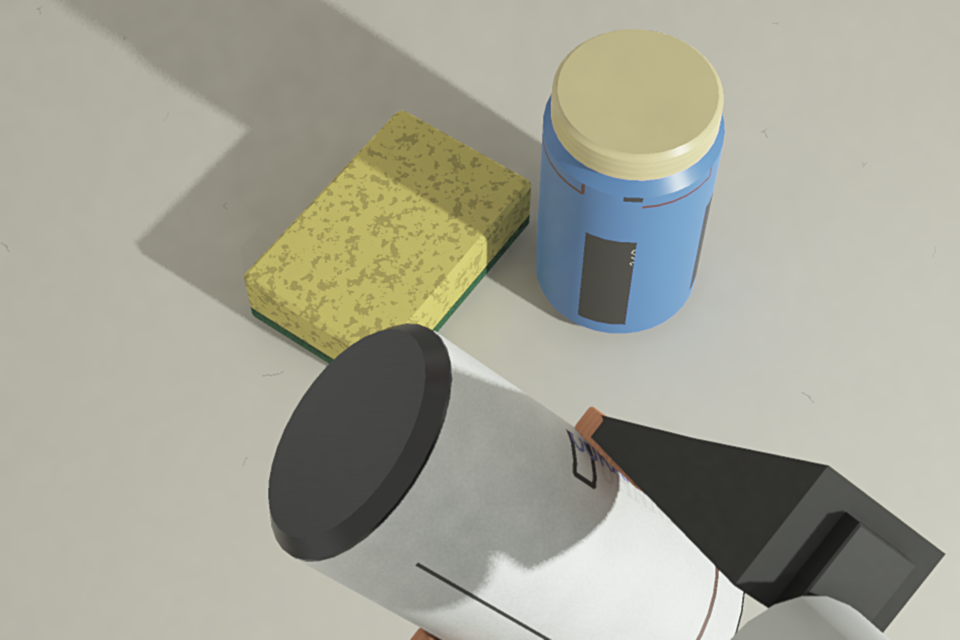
What's nearer the camera in this picture, the jar seen at [627, 179] or the can seen at [478, 507]?
the can
How far from the camera would you say the sponge seen at [389, 240] is in cm?
67.5 cm
Depth of the point at [447, 262] from the viewer in cm?
66.9 cm
When you look at this photo, can you tell me which of the two, the point at [666, 633] or the point at [31, 358], is positioned farther away from the camera that took it?
the point at [31, 358]
I need to know which of the point at [725, 172] and the point at [450, 399] is farther from the camera.
the point at [725, 172]
Tell me how far into the scene the point at [746, 550] sits, measured from the camera. Answer in cm.
33.8 cm
How much distance separates the camera from the point at [675, 42] in cm?
61.1 cm
